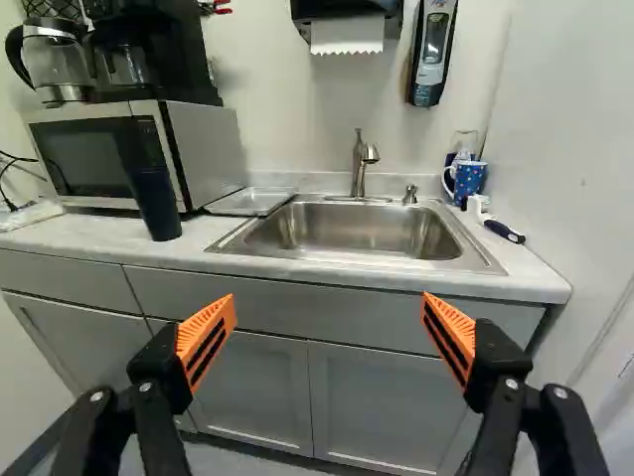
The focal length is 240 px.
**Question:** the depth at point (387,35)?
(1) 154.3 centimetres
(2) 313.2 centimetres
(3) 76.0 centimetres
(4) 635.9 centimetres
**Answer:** 3

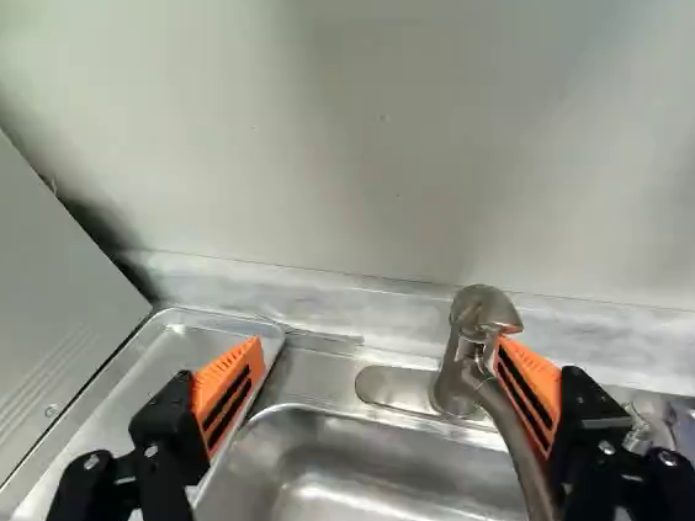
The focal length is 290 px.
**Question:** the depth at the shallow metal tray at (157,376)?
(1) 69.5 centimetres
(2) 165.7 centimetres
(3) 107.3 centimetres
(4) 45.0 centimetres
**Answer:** 4

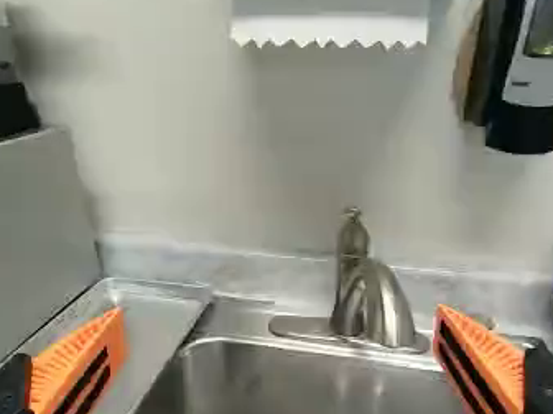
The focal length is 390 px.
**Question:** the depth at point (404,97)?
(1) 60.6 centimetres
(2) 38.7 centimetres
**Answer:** 1

